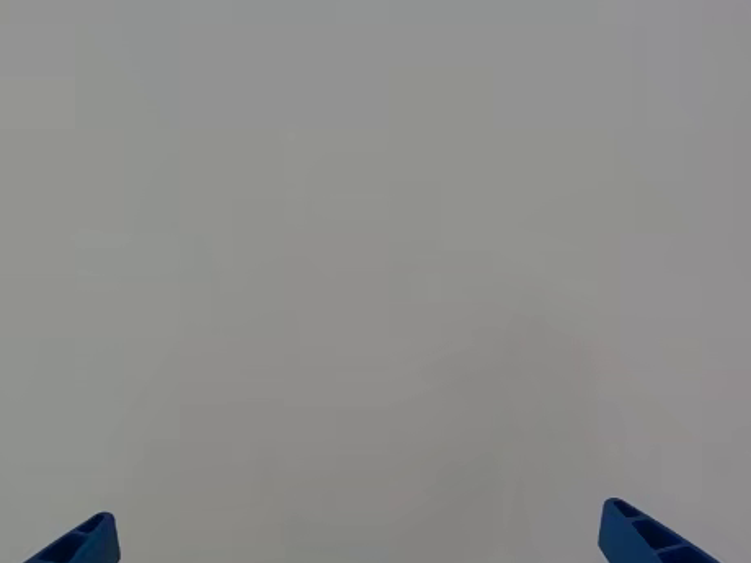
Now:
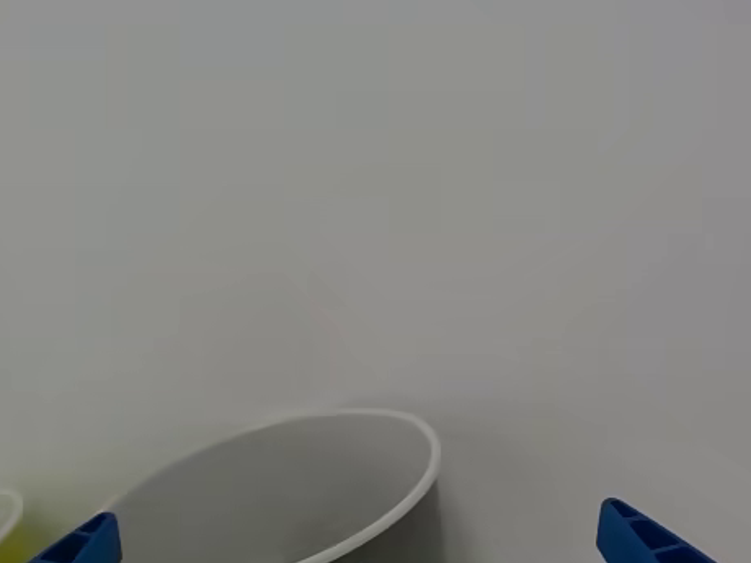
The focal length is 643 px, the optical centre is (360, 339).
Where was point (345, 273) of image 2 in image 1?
[602, 357]
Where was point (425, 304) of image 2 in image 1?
out of view
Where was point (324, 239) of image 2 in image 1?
[563, 282]
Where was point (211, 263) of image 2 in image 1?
[308, 321]
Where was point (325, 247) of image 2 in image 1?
[565, 300]
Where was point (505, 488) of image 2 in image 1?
out of view
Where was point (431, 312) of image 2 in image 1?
out of view
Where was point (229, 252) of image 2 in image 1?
[348, 299]
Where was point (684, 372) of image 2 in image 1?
out of view
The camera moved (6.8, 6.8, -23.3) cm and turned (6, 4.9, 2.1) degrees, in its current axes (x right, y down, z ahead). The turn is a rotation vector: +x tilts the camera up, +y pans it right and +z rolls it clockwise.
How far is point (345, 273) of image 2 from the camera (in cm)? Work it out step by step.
Match in image 1: (602, 357)
Lens distortion: small
Without the rotation = (602, 357) rotated by (-6, -4.9, -2.1) degrees = (544, 416)
Shift in x = 544 - 345 = 199 px
Pixels from centre = 544 - 360 = 184 px
Depth = (focal length × move right - pixels from centre × move ahead) / shift = (643 × 6.8 - 184 × (-23.3)) / 199 = (4372.4 - (-4287.2)) / 199 = 8659.6 / 199 = 43.5 cm
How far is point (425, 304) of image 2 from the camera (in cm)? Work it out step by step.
Match in image 1: out of view, so can't triangulate
Depth ≈ 43.3 cm
